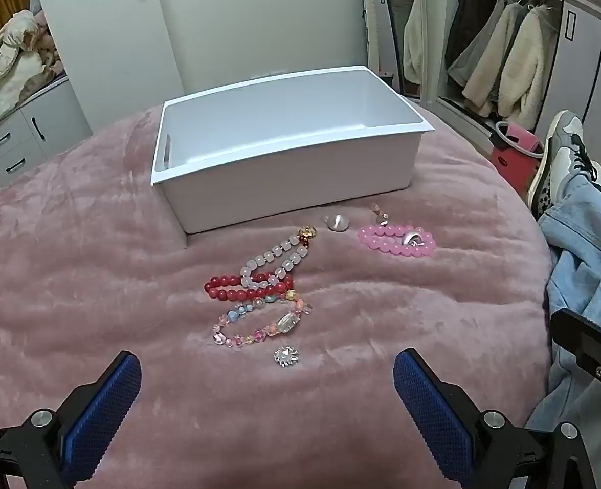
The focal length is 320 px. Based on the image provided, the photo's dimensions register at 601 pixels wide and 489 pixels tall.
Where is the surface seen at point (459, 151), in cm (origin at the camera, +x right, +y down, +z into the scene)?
(23.7, -13.8, 41.1)

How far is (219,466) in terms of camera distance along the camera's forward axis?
0.194 m

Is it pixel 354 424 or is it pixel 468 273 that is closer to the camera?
pixel 354 424

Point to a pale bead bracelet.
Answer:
(274,257)

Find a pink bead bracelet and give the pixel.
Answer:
(397, 239)

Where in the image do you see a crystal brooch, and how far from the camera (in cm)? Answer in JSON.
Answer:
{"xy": [286, 357], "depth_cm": 25.4}

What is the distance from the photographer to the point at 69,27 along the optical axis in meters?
0.627

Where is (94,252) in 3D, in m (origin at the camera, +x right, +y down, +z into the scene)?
(-0.256, 0.006, 0.333)

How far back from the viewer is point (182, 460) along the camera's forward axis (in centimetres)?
19.4

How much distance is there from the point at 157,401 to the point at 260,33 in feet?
4.301

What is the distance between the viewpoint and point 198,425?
0.215m

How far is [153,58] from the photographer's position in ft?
2.837

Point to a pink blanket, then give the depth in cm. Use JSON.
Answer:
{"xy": [57, 296], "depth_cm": 29.1}

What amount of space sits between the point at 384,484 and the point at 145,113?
695 millimetres

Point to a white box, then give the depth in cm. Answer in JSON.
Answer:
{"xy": [287, 188], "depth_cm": 32.7}

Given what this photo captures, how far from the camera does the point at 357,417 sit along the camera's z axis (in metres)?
0.218

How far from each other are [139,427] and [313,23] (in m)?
1.444

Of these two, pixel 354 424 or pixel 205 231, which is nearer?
pixel 354 424

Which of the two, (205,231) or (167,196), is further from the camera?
(205,231)

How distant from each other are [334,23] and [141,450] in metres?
1.514

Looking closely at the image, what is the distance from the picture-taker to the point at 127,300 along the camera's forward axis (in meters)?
0.291

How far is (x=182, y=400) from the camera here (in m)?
0.229

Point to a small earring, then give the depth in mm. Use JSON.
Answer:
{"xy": [381, 215], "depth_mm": 356}
